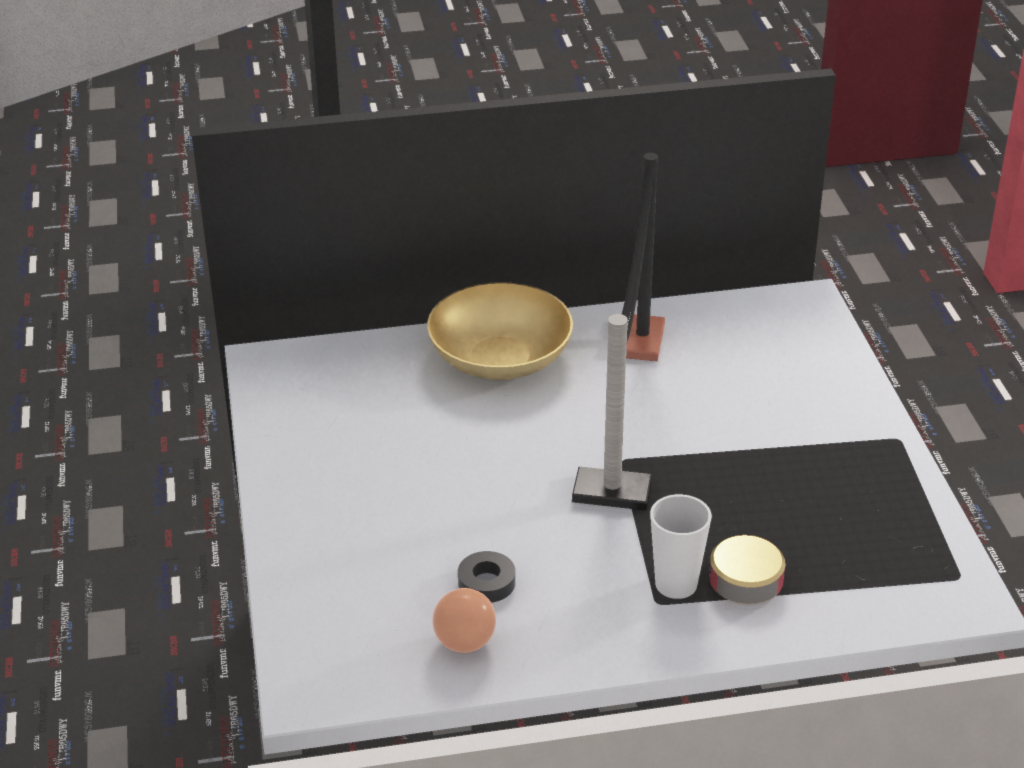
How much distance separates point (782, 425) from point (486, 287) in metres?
0.451

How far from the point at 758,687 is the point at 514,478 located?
29.18 inches

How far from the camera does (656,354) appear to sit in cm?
243.7

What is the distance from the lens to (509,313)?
98.63 inches

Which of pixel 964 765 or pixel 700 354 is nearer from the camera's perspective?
pixel 964 765

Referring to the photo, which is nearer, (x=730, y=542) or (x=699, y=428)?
(x=730, y=542)

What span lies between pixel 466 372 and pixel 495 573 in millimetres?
352

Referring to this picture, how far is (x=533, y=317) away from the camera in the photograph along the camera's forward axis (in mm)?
2495

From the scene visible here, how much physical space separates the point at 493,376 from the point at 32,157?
205.1 centimetres

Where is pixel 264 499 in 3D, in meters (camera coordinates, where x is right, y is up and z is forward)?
(-0.301, -0.140, 2.232)

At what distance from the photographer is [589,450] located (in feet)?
7.553

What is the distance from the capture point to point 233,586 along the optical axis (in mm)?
2982

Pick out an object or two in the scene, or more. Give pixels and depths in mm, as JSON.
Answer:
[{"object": "cup", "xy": [678, 543], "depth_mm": 2027}]

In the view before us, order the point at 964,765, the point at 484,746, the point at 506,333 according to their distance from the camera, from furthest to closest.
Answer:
the point at 506,333
the point at 964,765
the point at 484,746

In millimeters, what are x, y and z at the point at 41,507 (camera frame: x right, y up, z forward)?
(-804, -211, 3139)

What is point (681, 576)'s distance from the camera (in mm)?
2064

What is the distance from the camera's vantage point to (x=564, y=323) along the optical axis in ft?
8.046

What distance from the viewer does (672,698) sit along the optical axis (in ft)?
9.129
